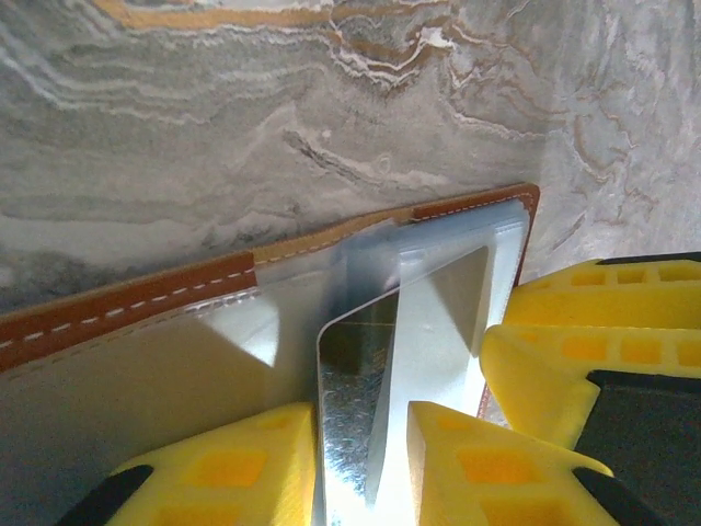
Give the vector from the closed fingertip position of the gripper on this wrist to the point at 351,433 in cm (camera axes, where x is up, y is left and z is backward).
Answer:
(-0.3, 0.2, -0.3)

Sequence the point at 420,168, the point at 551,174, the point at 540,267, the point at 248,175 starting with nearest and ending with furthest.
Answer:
the point at 248,175, the point at 420,168, the point at 551,174, the point at 540,267

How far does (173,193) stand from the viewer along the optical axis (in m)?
0.065

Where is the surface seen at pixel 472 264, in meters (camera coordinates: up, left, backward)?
(0.000, -0.029, -0.106)

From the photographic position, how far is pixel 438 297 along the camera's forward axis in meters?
0.101

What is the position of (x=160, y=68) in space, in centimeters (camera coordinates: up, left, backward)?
(2.6, 2.6, -5.7)

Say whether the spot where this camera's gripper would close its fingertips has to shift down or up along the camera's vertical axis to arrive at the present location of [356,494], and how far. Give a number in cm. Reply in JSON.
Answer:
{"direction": "down", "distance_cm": 2.3}

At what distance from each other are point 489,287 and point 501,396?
3.1 cm

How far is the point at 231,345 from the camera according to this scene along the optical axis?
7.6 cm

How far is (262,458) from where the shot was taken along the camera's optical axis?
0.223 ft

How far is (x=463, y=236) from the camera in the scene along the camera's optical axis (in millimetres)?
100

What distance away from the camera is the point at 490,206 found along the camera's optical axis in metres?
0.116

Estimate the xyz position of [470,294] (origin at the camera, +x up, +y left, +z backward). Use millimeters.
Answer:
(-8, -30, -111)

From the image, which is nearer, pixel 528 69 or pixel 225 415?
pixel 225 415

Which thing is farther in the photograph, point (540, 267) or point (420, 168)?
point (540, 267)

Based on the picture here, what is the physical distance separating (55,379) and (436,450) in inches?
2.24

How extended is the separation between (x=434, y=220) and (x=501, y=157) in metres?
0.035

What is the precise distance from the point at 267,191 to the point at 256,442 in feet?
0.140

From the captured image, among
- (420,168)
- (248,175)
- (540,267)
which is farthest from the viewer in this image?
(540,267)

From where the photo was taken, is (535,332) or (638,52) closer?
(535,332)

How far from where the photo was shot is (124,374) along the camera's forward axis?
0.214 feet

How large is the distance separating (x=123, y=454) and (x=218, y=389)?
18 mm

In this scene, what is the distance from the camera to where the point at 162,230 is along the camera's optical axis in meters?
0.066

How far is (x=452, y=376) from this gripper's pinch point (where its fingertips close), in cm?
3.8

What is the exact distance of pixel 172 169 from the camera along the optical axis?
0.063 meters

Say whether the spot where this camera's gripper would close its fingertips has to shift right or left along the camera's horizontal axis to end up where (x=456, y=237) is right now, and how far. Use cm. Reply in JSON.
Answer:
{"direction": "right", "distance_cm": 2.2}
